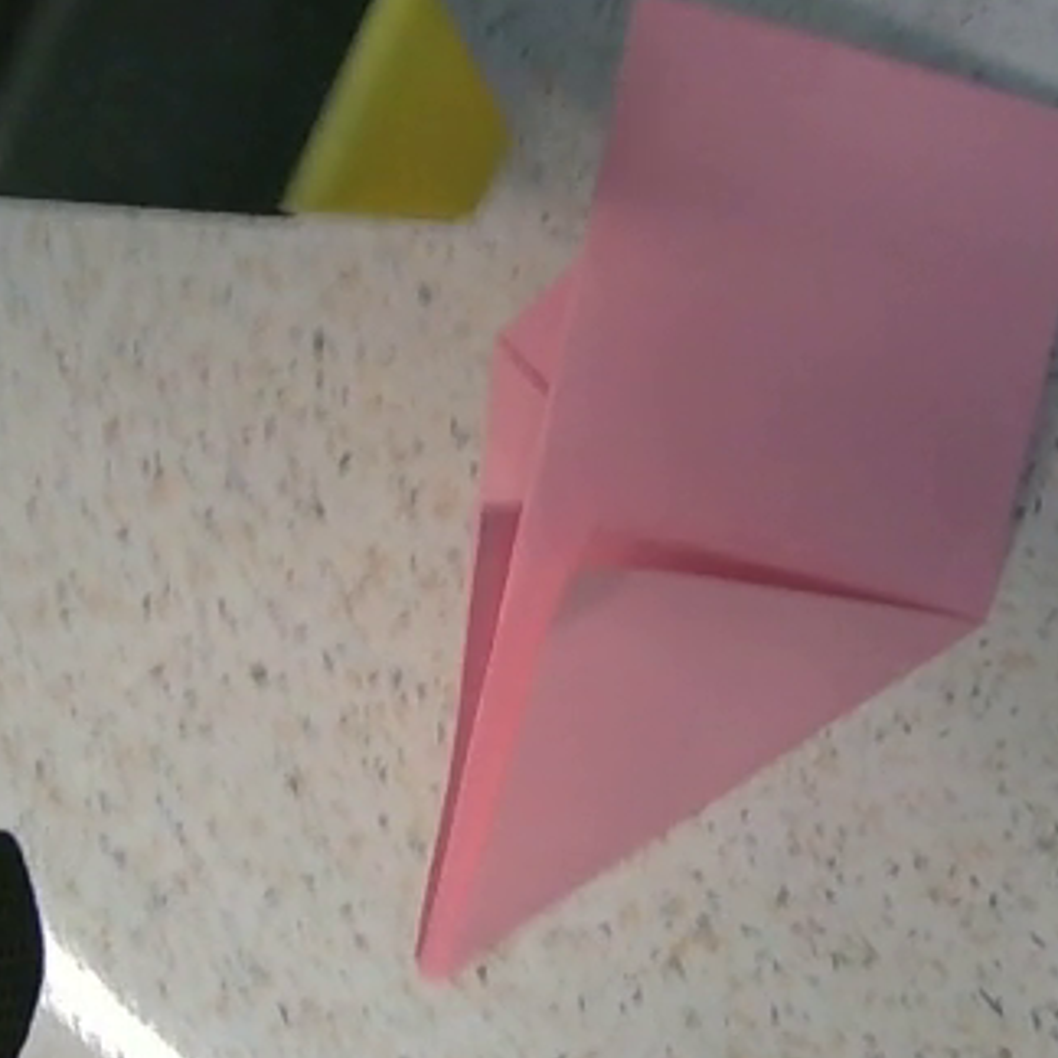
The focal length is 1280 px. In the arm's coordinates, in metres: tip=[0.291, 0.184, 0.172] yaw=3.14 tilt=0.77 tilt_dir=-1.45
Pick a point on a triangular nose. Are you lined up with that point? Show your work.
Triangular nose: pixel (788, 347)
Where the gripper would land if it went straight down: (745, 851)
Offset right in the image ≈ 0.012 m
Offset up in the image ≈ 0.090 m
Image right, in the arm's axes = (cos(yaw), sin(yaw)) = (cos(3.14), sin(3.14)) = (-1.000, 0.002)
Image up, in the arm's axes = (-sin(yaw), cos(yaw)) = (-0.002, -1.000)
Move = offset right × image right + offset up × image up = 0.012 × (-1.000, 0.002) + 0.090 × (-0.002, -1.000) = (-0.012, -0.090) m
Goal = tip + move = (0.291, 0.184) + (-0.012, -0.090) = (0.279, 0.094) m
Length of the move = √((-0.012)² + (-0.090)²) = 0.091 m
Lined up (within 0.02 m)? 0.091 ≥ 0.02, so no
